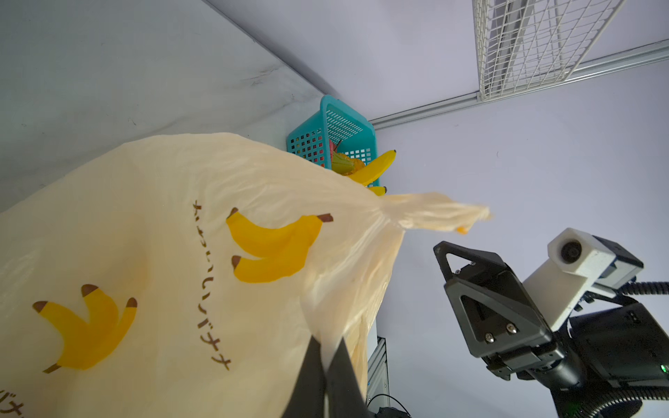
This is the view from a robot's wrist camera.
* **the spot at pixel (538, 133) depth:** 63.7 centimetres
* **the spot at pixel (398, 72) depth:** 56.3 centimetres
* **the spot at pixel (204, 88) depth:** 30.8 centimetres
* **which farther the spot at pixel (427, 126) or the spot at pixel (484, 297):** The spot at pixel (427, 126)
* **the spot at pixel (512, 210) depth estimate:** 66.7 centimetres
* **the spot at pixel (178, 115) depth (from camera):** 27.8 centimetres
